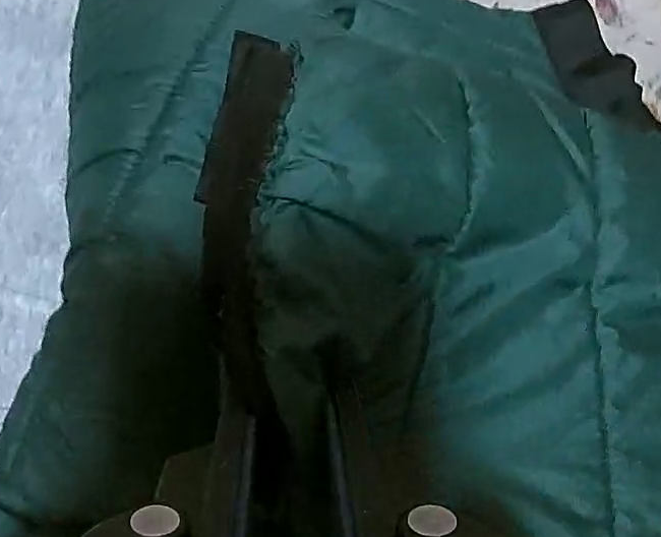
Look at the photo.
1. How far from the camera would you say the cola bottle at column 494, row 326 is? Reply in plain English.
I don't see the cola bottle anywhere in the frame.
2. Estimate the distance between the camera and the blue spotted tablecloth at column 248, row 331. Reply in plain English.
I can't see the blue spotted tablecloth here.
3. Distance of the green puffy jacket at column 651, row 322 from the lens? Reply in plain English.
Approximately 13.3 cm.
